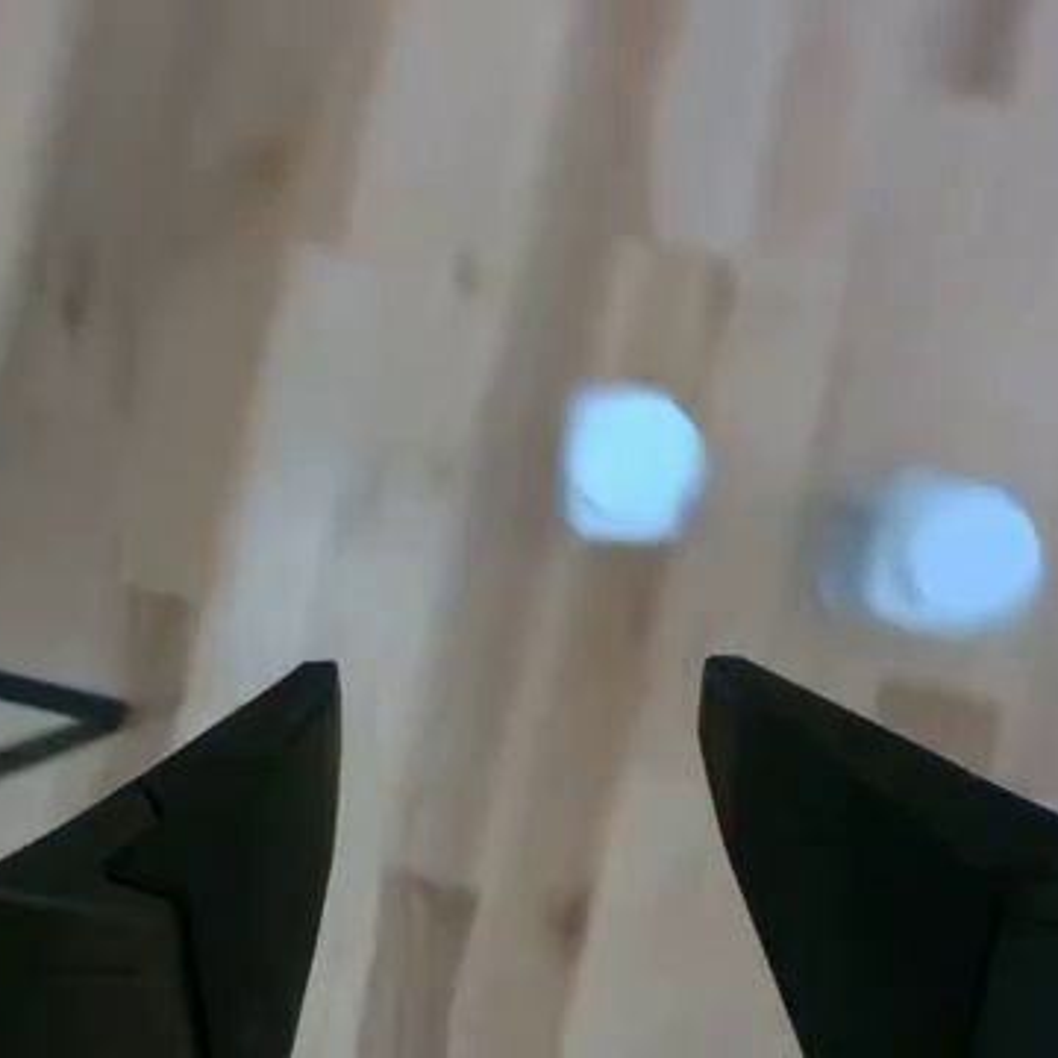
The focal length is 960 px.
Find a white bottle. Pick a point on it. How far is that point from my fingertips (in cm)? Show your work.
Where the fingertips would meet: at (520, 705), depth ~ 11.0 cm
White bottle: at (936, 548), depth ~ 28.0 cm
Forward = object depth - fingertip depth = 28.0 - 11.0 = 17.0 cm
Right of the fingertips ~ 13.9 cm
Down from the fingertips ~ -1.6 cm
Distance = sqrt(forward**2 + right**2 + down**2) = sqrt(17.0**2 + 13.9**2 + (-1.6)**2) = 22.0 cm
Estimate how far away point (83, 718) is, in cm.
37.8
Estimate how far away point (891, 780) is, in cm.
7.4
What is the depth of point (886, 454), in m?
0.36
